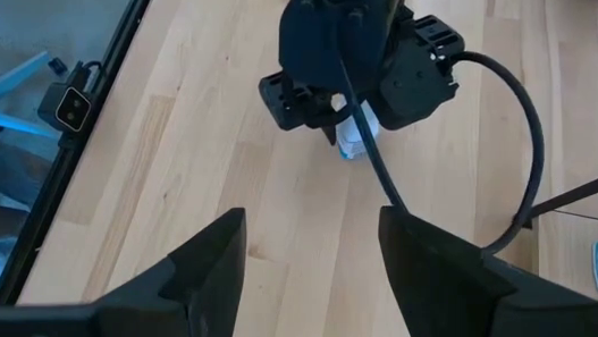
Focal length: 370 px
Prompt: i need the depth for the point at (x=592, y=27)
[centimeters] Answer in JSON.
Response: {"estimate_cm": 49.4}

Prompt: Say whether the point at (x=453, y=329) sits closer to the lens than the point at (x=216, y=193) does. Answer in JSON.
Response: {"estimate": true}

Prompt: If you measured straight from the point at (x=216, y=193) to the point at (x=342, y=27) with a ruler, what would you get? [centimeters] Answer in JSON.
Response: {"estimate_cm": 28.0}

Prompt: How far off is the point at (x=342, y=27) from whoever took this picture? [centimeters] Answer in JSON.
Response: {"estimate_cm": 19.6}

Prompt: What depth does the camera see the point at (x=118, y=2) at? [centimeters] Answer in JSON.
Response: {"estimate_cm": 161.2}

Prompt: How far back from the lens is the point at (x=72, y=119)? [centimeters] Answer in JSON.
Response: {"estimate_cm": 43.1}

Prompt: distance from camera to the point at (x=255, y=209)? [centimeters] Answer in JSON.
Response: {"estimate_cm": 41.9}

